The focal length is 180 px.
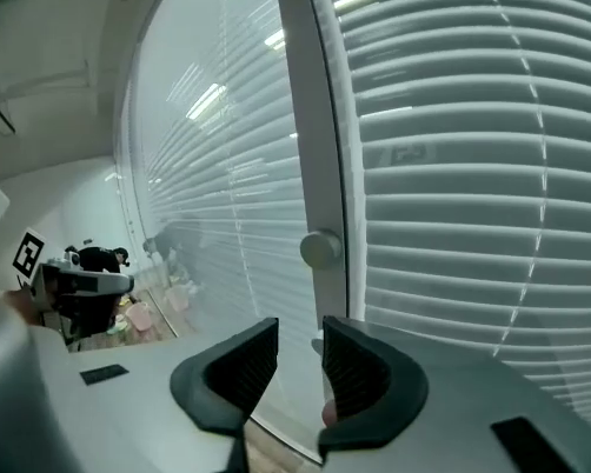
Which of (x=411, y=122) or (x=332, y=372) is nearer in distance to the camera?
(x=332, y=372)

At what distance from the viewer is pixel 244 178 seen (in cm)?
24.1

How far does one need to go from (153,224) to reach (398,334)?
96.5cm

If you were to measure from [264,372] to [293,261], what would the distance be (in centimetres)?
15.0

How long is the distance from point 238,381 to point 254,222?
208 millimetres

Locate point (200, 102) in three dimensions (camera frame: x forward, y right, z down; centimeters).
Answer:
(26.5, -18.0, -24.8)

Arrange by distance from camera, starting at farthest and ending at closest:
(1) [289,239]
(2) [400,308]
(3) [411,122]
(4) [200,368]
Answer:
(1) [289,239], (2) [400,308], (3) [411,122], (4) [200,368]

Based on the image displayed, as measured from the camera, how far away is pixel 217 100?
236 millimetres

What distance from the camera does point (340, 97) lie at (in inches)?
4.84

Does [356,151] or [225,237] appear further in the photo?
[225,237]

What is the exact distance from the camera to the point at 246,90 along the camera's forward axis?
0.639 ft

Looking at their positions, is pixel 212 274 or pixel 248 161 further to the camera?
pixel 212 274

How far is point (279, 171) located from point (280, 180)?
0.01 meters

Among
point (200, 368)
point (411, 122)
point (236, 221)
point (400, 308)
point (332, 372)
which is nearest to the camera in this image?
point (200, 368)

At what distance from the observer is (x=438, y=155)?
0.10 metres

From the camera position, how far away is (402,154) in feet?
0.38

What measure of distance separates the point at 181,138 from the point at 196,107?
3.60 inches

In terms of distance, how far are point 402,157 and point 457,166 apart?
0.139 feet

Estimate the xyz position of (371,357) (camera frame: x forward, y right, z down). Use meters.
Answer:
(0.061, 0.030, 0.049)

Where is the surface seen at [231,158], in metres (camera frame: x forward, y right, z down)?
(0.248, -0.097, -0.117)

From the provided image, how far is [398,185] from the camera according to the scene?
0.12m

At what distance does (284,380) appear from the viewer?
0.36 meters

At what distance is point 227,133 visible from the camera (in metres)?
0.24
